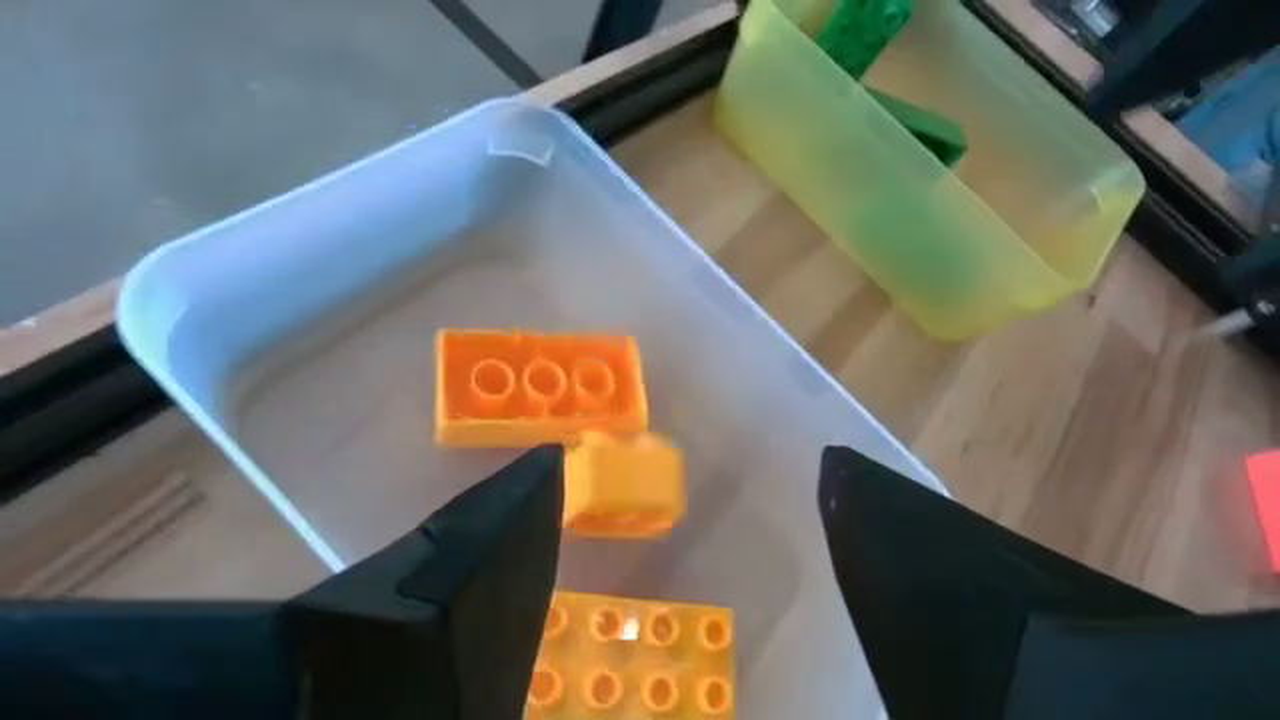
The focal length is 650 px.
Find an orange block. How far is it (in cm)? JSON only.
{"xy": [531, 387], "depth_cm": 19.7}
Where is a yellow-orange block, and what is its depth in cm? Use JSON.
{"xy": [625, 471], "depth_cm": 18.8}
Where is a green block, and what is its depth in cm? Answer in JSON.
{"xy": [941, 133], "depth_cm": 32.3}
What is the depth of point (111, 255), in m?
1.012
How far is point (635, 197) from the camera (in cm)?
18.8
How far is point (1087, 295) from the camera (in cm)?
36.4
